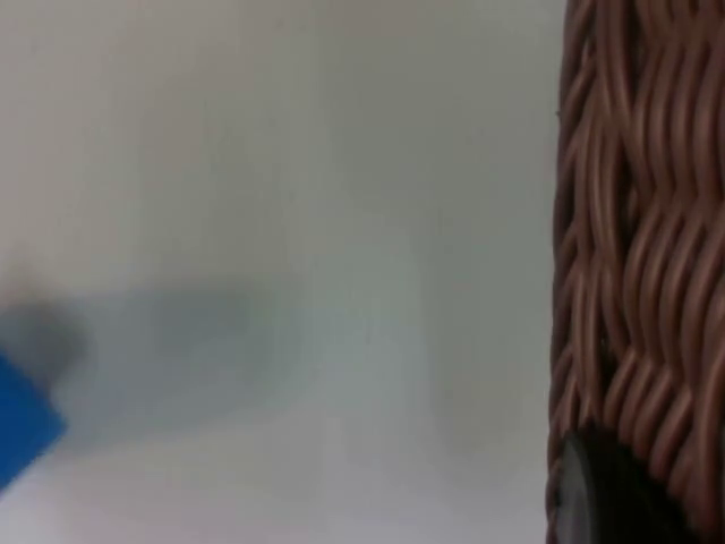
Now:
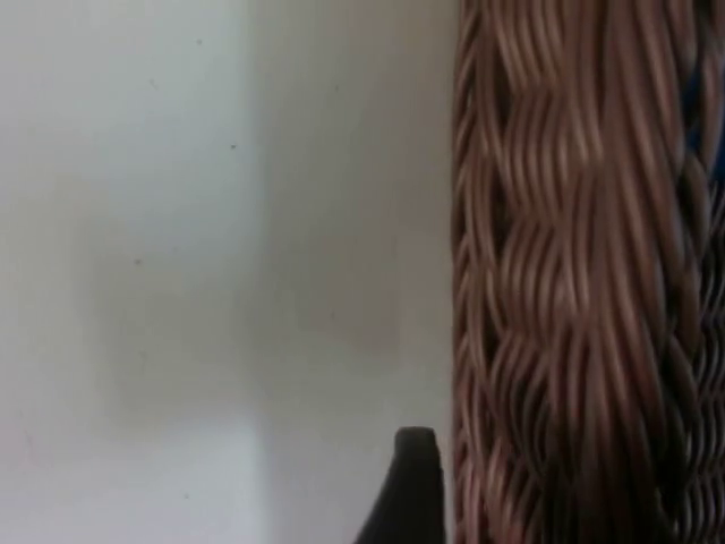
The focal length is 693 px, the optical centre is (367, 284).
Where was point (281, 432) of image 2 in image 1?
[343, 192]
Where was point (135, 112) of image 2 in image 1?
out of view
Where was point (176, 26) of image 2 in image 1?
out of view
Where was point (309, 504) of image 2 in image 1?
[357, 250]
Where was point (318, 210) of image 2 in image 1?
[378, 41]
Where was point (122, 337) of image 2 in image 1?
[254, 96]
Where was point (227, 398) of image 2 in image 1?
[312, 157]
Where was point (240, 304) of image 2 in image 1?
[325, 93]
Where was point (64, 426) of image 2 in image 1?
[215, 147]
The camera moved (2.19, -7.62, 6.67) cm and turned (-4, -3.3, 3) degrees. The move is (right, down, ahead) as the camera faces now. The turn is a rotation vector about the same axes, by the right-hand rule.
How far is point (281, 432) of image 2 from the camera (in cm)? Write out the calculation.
Same point in image 1: (343, 192)
Lens distortion: small
Without the rotation = (343, 192) rotated by (4, 3.3, -3) degrees = (377, 143)
Shift in y = 143 - 432 = -289 px
Pixels from centre = 143 - 284 = -141 px
Depth = (focal length * move down - pixels from centre * move ahead) / shift = (693 * (-7.62) - (-141) * 6.67) / (-289) = (-5280.66 - (-940.47)) / (-289) = -4340.19 / (-289) = 15.0 cm
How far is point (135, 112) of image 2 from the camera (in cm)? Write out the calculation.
Same point in image 1: out of view, so can't triangulate
Depth: about 12.6 cm
